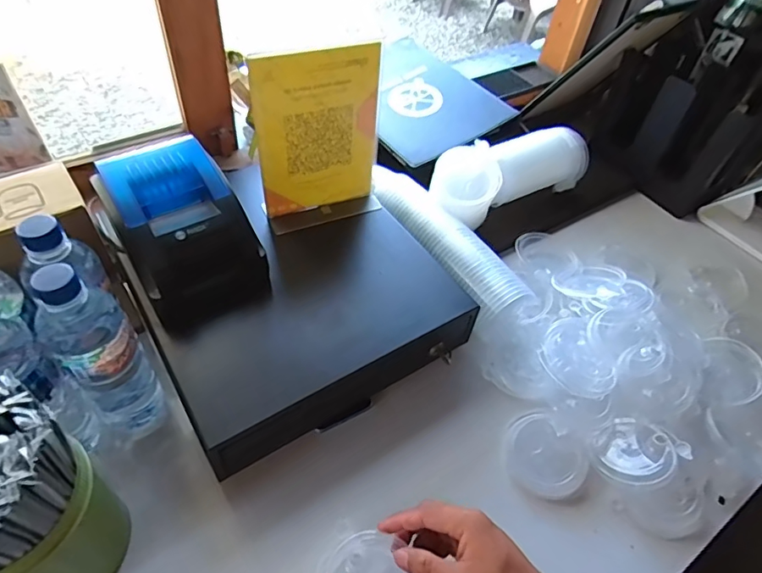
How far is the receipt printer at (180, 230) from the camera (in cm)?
55.1
